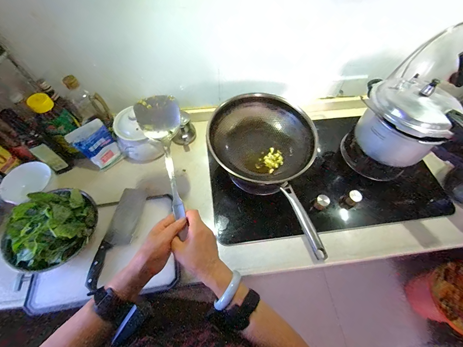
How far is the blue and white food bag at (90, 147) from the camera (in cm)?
69.4
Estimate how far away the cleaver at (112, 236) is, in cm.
61.5
